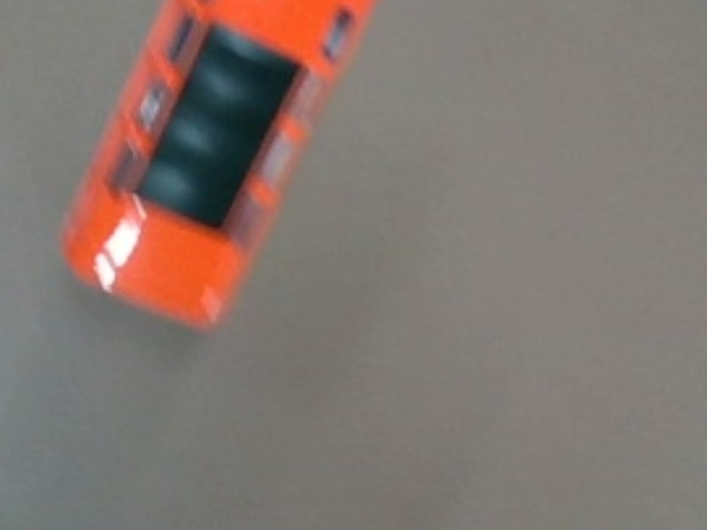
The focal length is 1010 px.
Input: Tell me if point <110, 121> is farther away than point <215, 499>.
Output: Nope
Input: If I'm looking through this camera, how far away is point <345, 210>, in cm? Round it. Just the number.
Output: 32
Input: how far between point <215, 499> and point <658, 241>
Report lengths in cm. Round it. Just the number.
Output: 17
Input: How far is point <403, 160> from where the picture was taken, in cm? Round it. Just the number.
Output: 32
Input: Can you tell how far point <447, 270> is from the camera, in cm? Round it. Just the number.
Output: 33
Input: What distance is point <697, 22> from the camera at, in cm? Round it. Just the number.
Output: 32
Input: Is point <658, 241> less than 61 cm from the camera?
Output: Yep
